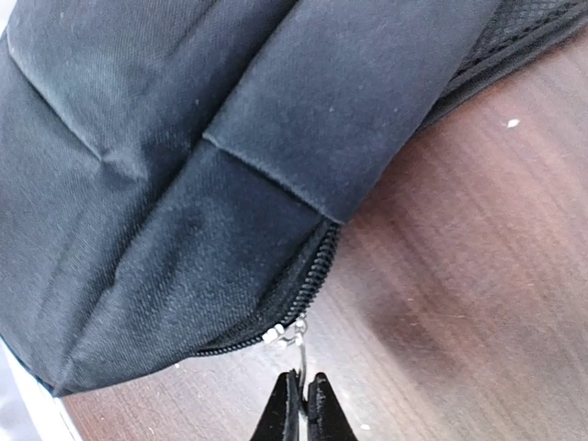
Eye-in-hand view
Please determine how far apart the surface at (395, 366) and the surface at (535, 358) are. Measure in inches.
2.5
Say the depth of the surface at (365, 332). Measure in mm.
125
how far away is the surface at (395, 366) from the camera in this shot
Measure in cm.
11.9
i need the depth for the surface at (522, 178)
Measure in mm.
106
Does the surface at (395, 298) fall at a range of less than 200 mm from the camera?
Yes.
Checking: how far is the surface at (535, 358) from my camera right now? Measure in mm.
98
